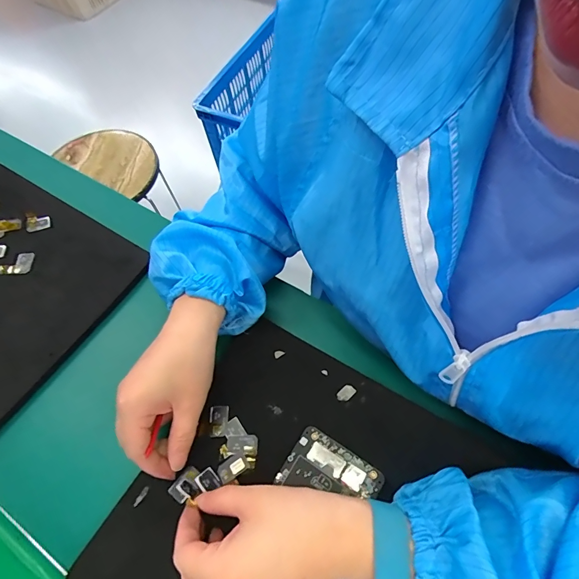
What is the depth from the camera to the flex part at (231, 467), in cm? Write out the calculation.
Edges: (219, 476), (246, 458)
True size across the line of sight: about 2.7 cm
Size in pixels = sqrt((246 - 219)^2 + (476 - 458)^2) = 32 px
Focal length: about 380 px
Depth = focal length * true size / size in pixels = 380 * 2.7 / 32 = 32.1 cm
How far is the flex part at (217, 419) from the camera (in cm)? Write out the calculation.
Edges: (219, 405), (218, 437)
True size across the line of sight: about 2.8 cm
Size in pixels = sqrt((219 - 218)^2 + (437 - 405)^2) = 32 px
Depth = focal length * true size / size in pixels = 380 * 2.8 / 32 = 33.2 cm
